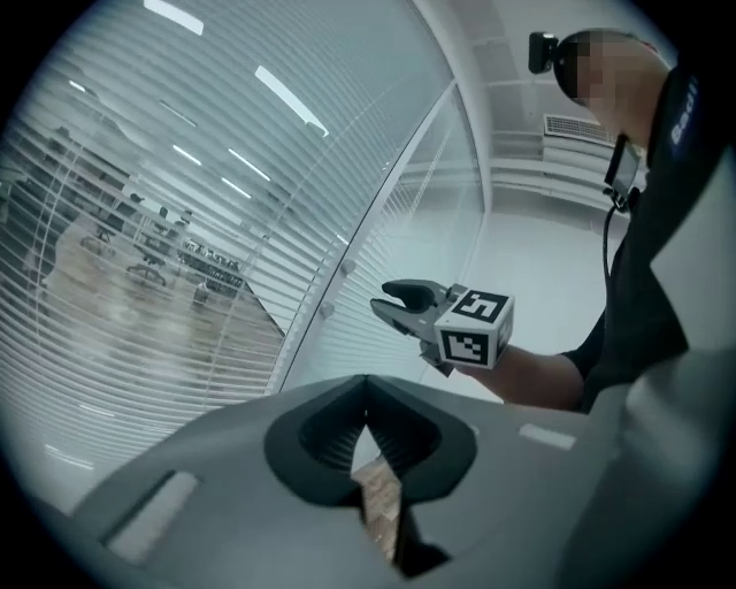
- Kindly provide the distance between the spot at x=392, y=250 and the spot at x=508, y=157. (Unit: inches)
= 50.4
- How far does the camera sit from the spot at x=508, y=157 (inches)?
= 32.5
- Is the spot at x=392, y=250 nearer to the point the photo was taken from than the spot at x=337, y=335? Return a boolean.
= false
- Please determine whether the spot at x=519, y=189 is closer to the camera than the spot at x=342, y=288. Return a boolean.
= false
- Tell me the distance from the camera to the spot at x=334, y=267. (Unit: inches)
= 14.5
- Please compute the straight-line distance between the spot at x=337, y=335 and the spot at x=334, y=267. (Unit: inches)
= 6.6
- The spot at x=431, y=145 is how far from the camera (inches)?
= 18.5
